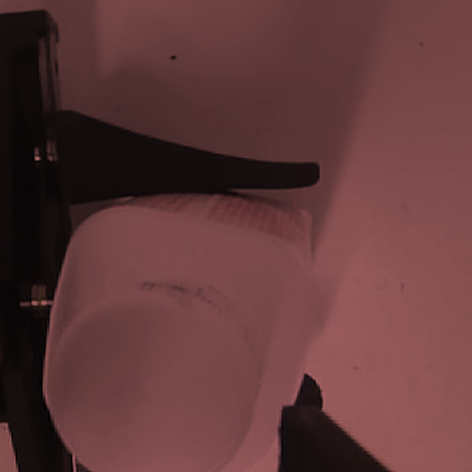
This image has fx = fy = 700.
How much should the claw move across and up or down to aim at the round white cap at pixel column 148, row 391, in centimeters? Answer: 0.2 right; 0.9 up
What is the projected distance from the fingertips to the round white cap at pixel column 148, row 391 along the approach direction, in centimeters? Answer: 0.8
